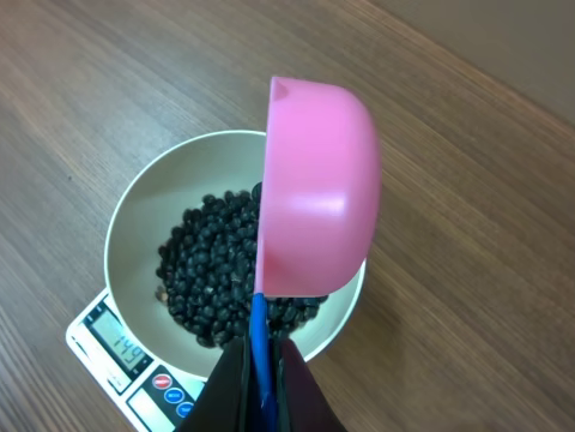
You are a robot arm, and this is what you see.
Down or up: in the picture, where is the pink scoop at pixel 321,185 compared with the scale at pixel 153,391? Format: JSON
Answer:
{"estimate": "up"}
If the robot picked up the pink scoop at pixel 321,185, which horizontal direction would it need to carry it to reach the bowl at pixel 215,163? Format: JSON
Answer:
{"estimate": "left"}
If the scale at pixel 153,391 were pushed to the pink scoop at pixel 321,185, would it move closer to the viewer or farther from the viewer? Format: JSON
Answer:
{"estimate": "closer"}
Relative to the photo, should the scale at pixel 153,391 be pushed down or up so it arrives at the bowl at pixel 215,163? Format: JSON
Answer:
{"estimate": "up"}
Please say whether the scale at pixel 153,391 appears left or right of the pink scoop at pixel 321,185 in the photo. Format: JSON
Answer:
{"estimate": "left"}
In comparison to the bowl at pixel 215,163, how is the pink scoop at pixel 321,185 placed relative to the camera: farther or closer? Format: JSON
Answer:
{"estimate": "closer"}
